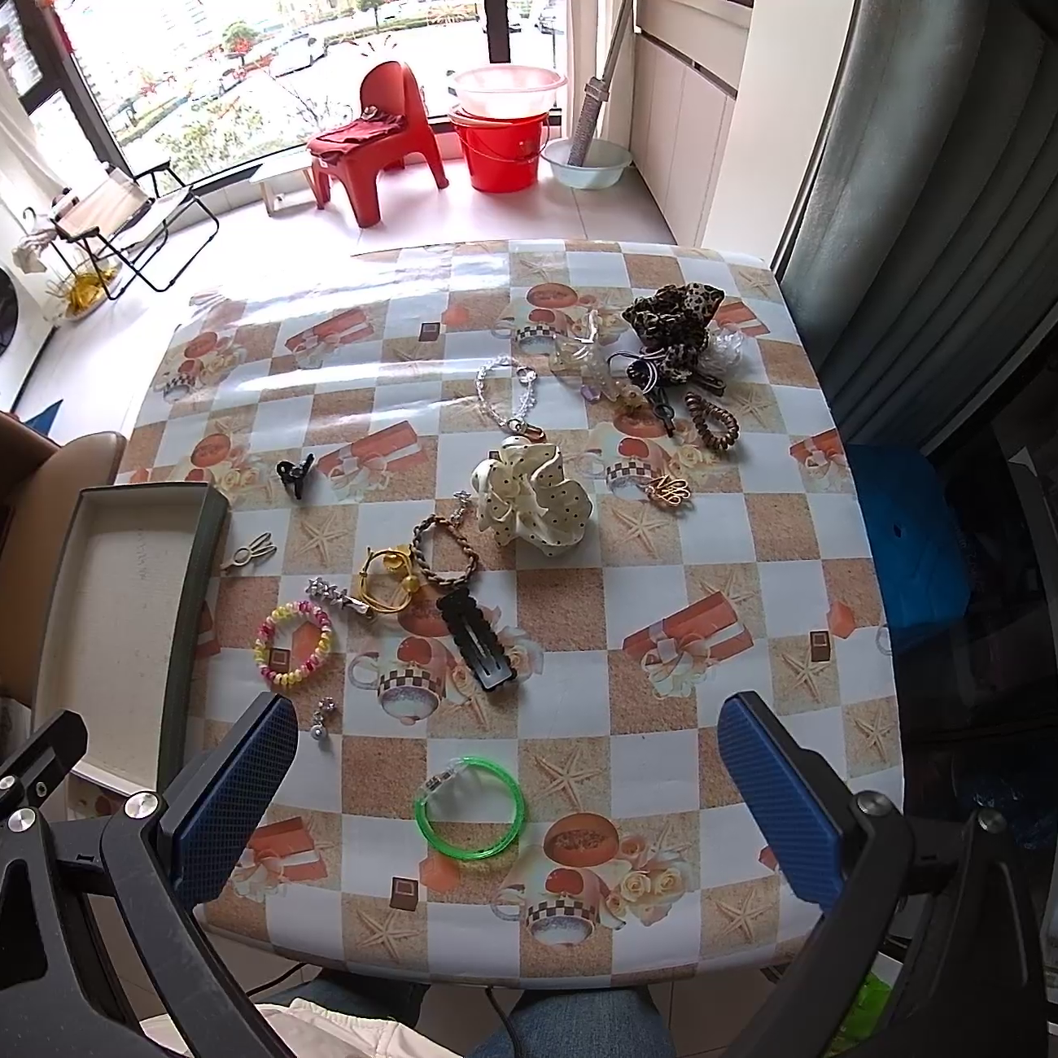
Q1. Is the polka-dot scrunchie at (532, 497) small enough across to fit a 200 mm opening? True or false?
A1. True

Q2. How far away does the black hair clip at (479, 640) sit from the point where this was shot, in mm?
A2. ~363 mm

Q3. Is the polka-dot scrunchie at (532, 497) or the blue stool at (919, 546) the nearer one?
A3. The polka-dot scrunchie

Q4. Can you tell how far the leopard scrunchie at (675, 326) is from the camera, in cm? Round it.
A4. ~42 cm

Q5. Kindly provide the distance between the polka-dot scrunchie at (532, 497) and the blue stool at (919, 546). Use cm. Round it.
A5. ~55 cm

